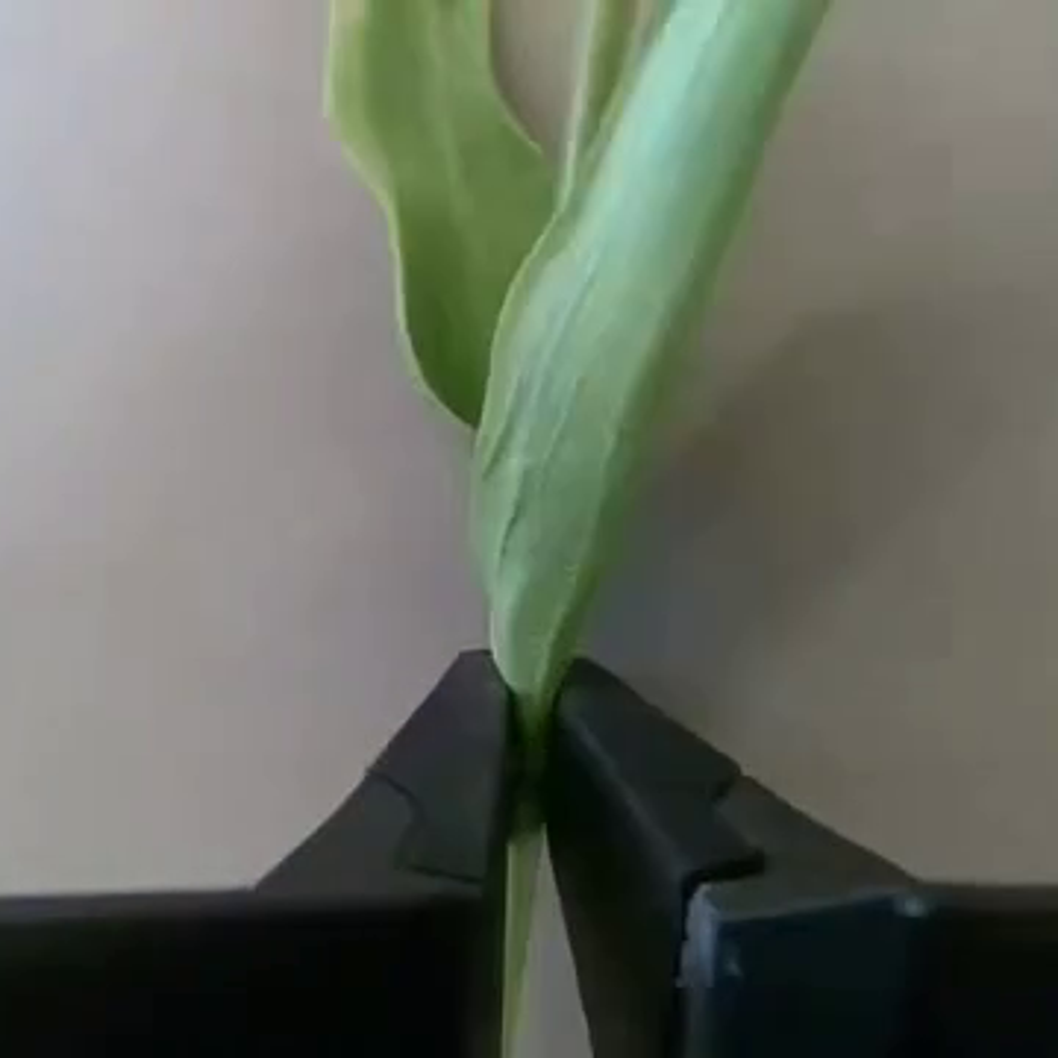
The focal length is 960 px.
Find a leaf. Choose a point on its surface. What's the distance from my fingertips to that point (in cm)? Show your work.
Where the fingertips would meet: pixel (546, 692), depth ≈ 10.9 cm
Leaf: pixel (451, 166), depth ≈ 9.8 cm
Forward = object depth - fingertip depth = 9.8 - 10.9 = -1.1 cm
Right of the fingertips ≈ -1.1 cm
Down from the fingertips ≈ -5.6 cm
Straight-line distance = sqrt(forward^2 + right^2 + down^2) = sqrt((-1.1)^2 + (-1.1)^2 + (-5.6)^2) = 5.8 cm
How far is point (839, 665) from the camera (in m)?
0.10
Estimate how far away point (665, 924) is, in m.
0.06
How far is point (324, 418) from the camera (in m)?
0.11
